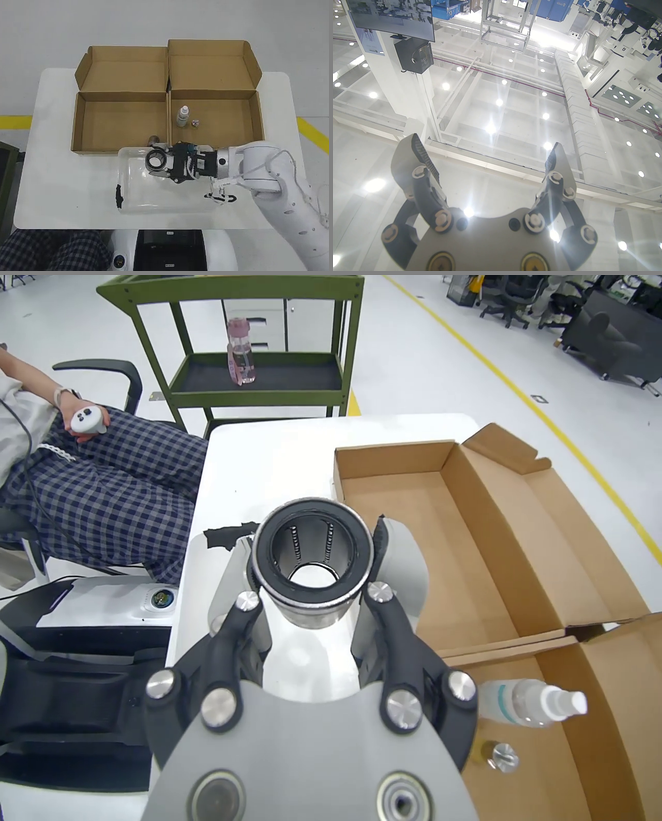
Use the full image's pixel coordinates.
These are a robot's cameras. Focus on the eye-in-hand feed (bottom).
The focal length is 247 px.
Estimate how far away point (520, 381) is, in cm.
175.0
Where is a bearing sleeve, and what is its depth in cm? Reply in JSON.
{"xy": [309, 604], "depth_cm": 9.7}
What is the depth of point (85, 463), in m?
0.492
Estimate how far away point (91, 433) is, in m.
0.485
